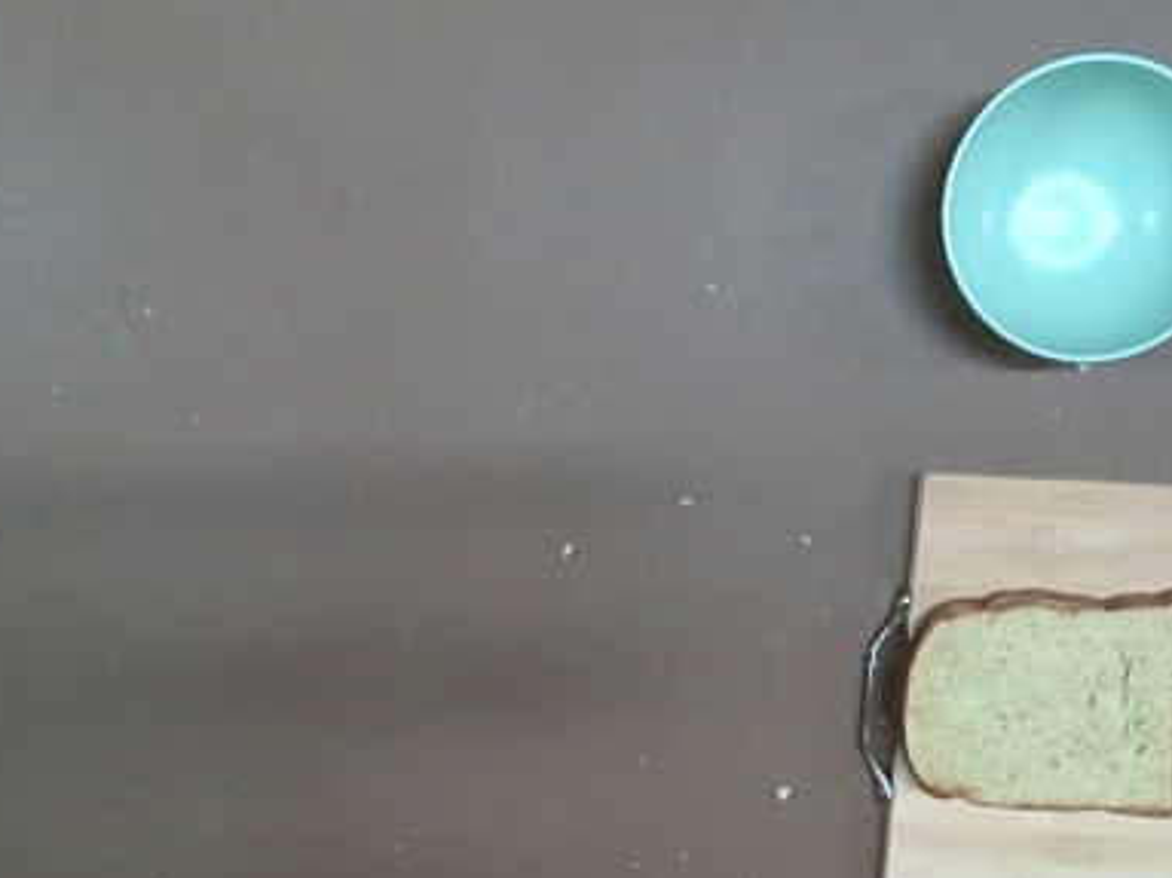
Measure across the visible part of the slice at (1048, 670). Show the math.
Actual size: about 11.5 cm
Edge pixels: (1041, 810), (1053, 593)
Apparent size = sqrt((1053 - 1041)^2 + (810 - 593)^2) = 217 px
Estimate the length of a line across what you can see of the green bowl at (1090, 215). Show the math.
Actual size: about 13.4 cm
Edge pixels: (1095, 56), (1095, 359)
Apparent size = 359 - 56 = 303 px
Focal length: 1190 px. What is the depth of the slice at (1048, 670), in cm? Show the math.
Distance = focal length * actual size / apparent size = 1190 * 11.5 / 217 = 63.1 cm
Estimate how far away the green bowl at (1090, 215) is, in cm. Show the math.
Distance = focal length * actual size / apparent size = 1190 * 13.4 / 303 = 52.6 cm
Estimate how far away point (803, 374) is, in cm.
59.4
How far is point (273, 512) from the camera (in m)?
0.619
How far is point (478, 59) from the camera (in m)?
0.575
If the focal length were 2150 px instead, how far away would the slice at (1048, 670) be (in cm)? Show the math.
Distance = focal length * actual size / apparent size = 2150 * 11.5 / 217 = 113.9 cm
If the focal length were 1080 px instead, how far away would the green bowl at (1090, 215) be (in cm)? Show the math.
Distance = focal length * actual size / apparent size = 1080 * 13.4 / 303 = 47.8 cm
